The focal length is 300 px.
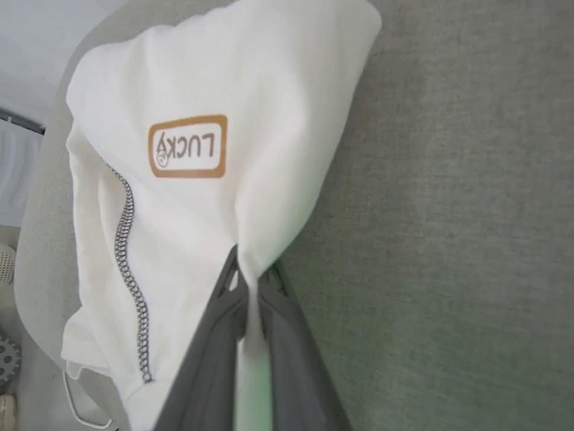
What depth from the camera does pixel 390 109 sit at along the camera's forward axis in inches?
5.47

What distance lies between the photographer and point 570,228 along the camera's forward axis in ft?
0.34

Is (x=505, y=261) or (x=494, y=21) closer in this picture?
(x=505, y=261)

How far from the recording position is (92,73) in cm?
14.7

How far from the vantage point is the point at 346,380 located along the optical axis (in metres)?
0.12

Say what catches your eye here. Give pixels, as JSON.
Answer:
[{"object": "cloth", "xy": [256, 179]}]

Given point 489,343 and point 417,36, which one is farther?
point 417,36

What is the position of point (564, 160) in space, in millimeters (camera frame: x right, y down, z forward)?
(96, -19, 109)

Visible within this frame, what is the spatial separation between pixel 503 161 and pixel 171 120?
0.13 m

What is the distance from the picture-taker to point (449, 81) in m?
0.13

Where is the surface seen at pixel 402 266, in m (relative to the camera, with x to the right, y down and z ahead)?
(0.045, 0.020, 0.123)

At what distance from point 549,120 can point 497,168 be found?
24 millimetres

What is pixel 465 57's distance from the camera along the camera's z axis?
132 mm

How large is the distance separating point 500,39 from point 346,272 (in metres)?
0.12

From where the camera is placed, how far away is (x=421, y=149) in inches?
5.09

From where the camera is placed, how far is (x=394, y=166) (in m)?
0.13

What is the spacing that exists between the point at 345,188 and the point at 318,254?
0.03 metres
